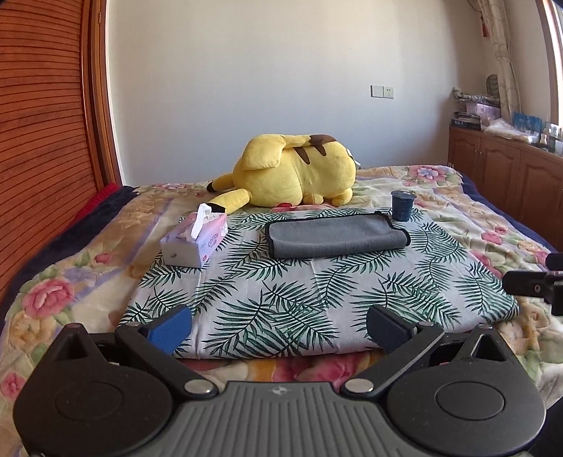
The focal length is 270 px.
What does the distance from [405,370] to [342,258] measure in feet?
1.458

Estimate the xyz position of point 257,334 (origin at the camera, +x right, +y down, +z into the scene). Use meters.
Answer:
(-0.031, 0.135, 0.329)

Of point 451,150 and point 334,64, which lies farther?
point 451,150

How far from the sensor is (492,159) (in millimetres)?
1261

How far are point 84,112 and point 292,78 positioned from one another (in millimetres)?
1282

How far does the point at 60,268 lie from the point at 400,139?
1989mm

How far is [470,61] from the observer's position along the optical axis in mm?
1429

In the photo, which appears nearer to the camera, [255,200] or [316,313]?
[316,313]

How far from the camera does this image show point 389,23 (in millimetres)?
1380

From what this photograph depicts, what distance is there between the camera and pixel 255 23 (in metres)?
1.393

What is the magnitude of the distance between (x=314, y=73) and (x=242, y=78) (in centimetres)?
46.5

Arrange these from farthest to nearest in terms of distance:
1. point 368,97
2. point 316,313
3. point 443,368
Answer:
point 368,97 → point 316,313 → point 443,368

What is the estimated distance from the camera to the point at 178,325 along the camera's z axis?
0.117 metres

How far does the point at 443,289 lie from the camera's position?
0.390 metres

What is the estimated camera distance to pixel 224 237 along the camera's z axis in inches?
23.56

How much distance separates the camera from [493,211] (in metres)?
0.733

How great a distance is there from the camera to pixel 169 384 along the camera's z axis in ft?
0.190

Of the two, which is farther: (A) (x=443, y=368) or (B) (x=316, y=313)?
(B) (x=316, y=313)

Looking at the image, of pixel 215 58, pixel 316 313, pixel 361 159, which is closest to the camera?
pixel 316 313

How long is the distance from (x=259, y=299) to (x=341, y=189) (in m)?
0.526

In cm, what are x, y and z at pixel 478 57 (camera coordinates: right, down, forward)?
(156.6, -140.5, 140.5)

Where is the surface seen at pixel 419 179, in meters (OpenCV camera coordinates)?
(0.574, -0.212, 1.021)

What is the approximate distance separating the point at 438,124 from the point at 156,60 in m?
2.060
